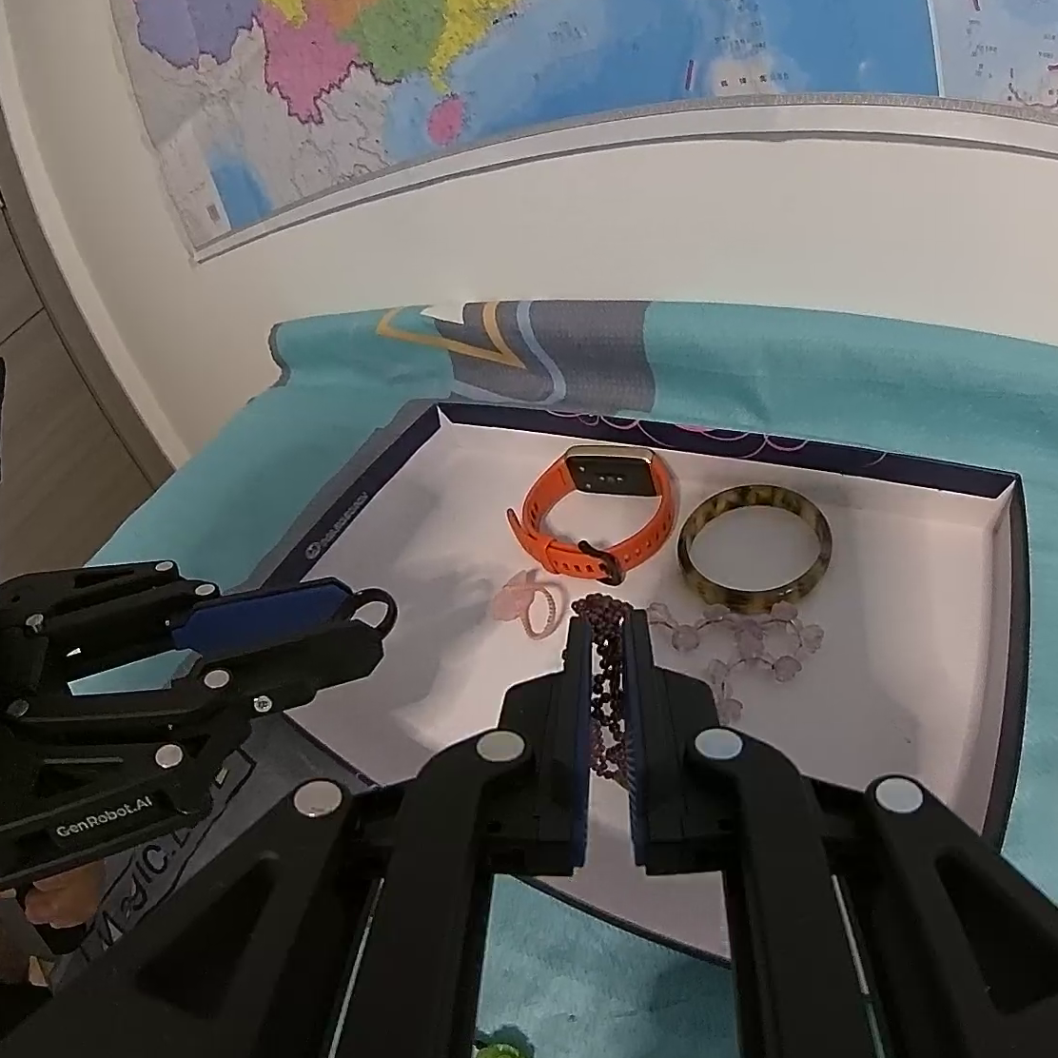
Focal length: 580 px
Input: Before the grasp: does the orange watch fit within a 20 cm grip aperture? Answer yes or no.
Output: Yes
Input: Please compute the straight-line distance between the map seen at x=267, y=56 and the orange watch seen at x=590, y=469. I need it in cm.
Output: 42.5 cm
